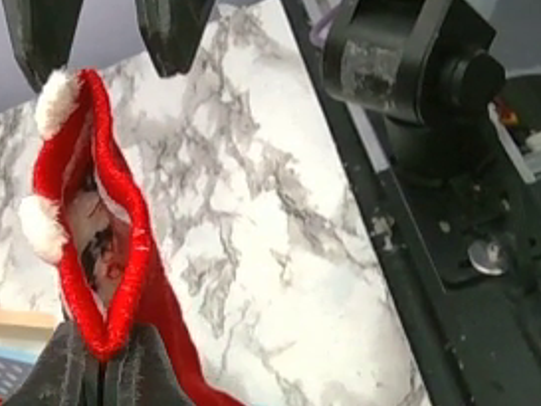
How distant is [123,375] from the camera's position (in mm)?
109

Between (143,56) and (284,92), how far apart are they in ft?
0.546

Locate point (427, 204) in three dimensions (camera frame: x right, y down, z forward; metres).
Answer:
(0.100, 0.002, 0.528)

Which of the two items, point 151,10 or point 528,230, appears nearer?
point 151,10

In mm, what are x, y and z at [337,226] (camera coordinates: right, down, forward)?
(45, 17, 551)

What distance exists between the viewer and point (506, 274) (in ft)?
1.597

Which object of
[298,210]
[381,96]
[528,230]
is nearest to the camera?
[381,96]

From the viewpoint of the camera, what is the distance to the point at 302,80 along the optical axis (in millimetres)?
653

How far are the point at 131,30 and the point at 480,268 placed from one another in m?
0.441

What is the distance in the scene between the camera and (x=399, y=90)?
1.431ft

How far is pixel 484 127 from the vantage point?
1.682 ft

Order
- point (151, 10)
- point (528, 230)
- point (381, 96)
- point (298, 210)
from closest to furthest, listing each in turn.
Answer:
point (151, 10), point (381, 96), point (528, 230), point (298, 210)

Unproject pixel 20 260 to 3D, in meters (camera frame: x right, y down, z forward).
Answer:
(-0.207, 0.047, 0.622)

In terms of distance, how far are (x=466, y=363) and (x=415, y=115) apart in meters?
0.146

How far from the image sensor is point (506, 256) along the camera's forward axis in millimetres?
490

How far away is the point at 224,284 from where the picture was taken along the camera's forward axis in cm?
54.8

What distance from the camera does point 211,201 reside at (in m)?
0.601

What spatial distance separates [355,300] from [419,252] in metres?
0.051

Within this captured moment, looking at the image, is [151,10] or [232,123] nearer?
[151,10]

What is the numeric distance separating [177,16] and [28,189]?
551 millimetres

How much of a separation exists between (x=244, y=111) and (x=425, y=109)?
0.235 metres

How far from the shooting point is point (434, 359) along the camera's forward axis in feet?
1.556
